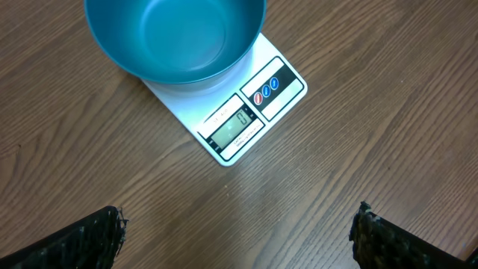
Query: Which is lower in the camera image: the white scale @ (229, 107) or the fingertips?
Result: The fingertips.
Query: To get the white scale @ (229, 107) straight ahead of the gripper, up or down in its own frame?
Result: Down.
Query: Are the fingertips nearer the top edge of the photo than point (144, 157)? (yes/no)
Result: No.
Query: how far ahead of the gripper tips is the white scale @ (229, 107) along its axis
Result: Roughly 213 mm.
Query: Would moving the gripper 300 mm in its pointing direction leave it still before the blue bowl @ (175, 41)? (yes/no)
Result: No.
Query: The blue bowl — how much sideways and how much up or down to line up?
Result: 76 mm to the left, then 46 mm up.
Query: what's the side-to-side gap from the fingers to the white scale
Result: 12 mm to the left.
